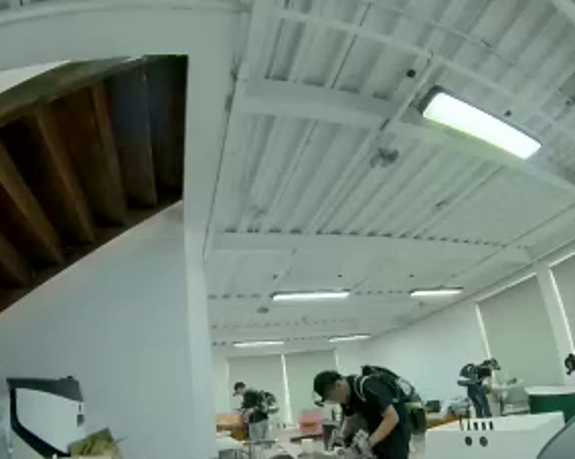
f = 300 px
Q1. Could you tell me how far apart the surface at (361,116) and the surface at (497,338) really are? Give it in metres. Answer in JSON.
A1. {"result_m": 6.87}

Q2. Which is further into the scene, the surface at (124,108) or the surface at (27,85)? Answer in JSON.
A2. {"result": "surface at (124,108)"}

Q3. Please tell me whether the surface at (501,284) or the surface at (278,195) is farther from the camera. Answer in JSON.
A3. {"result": "surface at (501,284)"}

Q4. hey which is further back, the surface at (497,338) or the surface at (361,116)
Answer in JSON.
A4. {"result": "surface at (497,338)"}

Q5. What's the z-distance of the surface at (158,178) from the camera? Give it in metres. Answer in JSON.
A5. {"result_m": 2.78}

